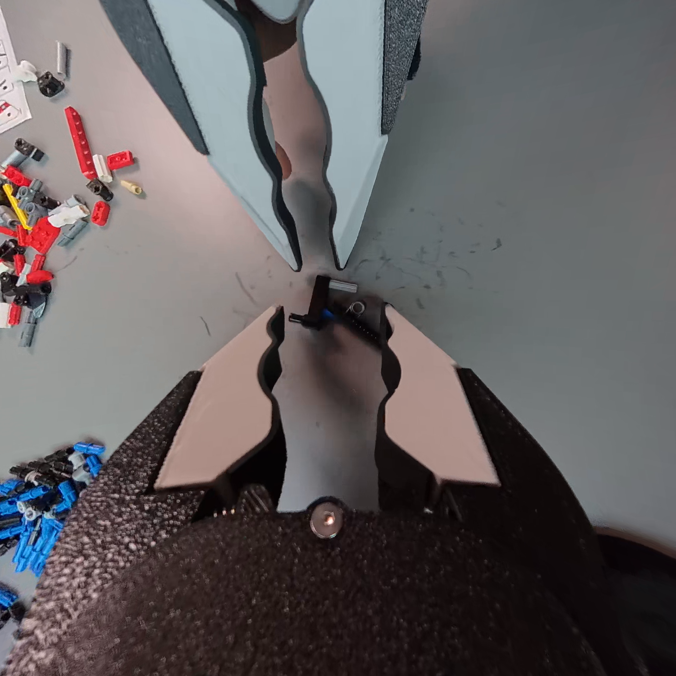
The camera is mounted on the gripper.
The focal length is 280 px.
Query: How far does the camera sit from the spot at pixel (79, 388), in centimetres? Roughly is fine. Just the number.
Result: 18
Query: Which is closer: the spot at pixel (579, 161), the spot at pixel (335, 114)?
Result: spot at pixel (335, 114)
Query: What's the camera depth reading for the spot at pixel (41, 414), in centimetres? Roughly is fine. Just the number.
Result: 18
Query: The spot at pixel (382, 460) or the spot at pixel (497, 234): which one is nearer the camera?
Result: spot at pixel (382, 460)
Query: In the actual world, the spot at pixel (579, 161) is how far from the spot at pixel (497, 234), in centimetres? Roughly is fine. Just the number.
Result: 6
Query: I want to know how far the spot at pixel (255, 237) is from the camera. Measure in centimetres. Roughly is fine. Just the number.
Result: 17
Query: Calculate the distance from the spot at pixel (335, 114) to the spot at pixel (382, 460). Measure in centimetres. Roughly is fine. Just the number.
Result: 11
